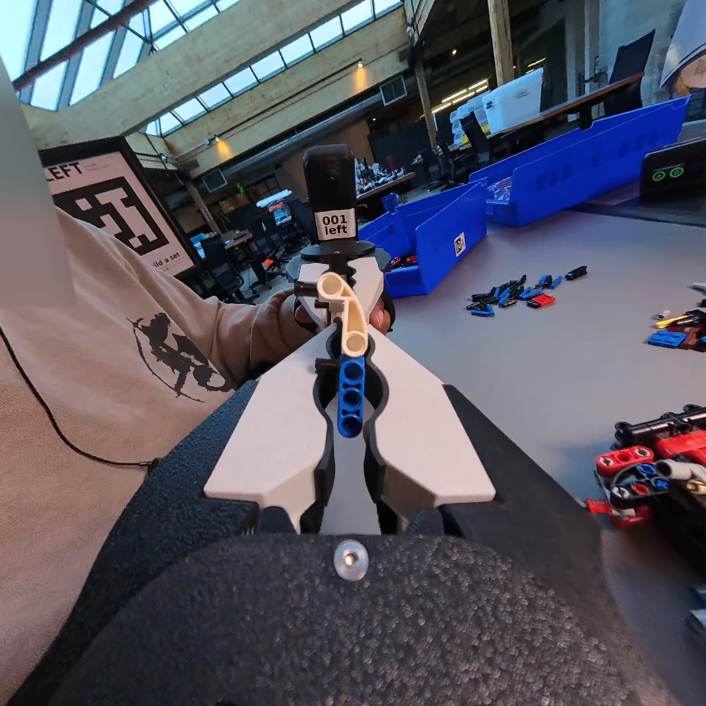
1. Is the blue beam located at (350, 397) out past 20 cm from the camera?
Nope
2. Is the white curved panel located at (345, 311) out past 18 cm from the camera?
Nope
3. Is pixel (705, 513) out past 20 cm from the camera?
Nope
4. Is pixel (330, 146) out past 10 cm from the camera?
Yep
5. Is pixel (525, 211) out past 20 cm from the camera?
Yep
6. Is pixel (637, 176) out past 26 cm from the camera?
Yep
